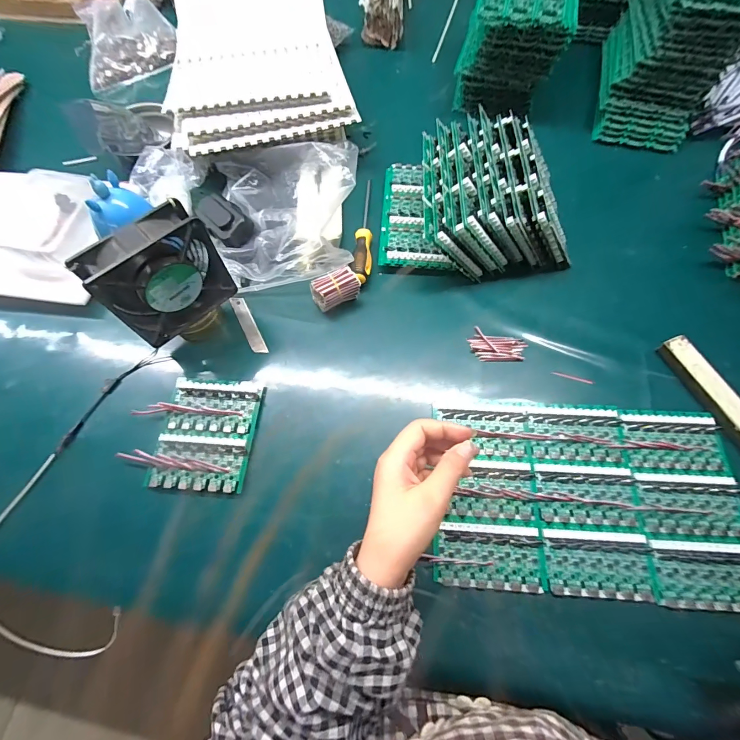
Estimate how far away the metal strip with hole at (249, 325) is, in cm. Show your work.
Edges: (234, 297), (262, 353)
Actual size ≈ 8.3 cm
Size in pixels = sqrt((262 - 234)^2 + (353 - 297)^2) = 63 px
Focal length ≈ 360 px
Depth = focal length * actual size / size in pixels = 360 * 8.3 / 63 = 47.4 cm
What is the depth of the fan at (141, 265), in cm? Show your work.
Edges: (91, 297), (203, 224)
Actual size ≈ 14.4 cm
Size in pixels = sqrt((203 - 91)^2 + (297 - 224)^2) = 134 px
Depth = focal length * actual size / size in pixels = 360 * 14.4 / 134 = 38.7 cm
